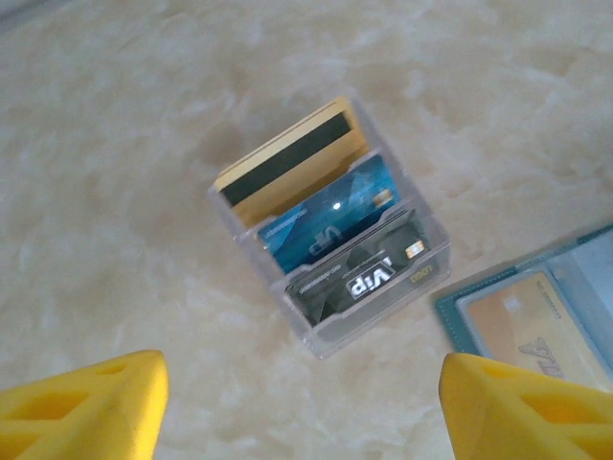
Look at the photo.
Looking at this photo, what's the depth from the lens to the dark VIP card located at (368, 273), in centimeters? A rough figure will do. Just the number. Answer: 23
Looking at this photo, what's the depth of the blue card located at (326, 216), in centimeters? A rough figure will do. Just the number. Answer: 22
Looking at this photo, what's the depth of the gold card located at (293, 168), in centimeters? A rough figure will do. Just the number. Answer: 22
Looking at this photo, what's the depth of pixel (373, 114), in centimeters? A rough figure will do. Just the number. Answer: 28
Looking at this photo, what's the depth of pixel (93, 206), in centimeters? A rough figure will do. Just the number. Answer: 30
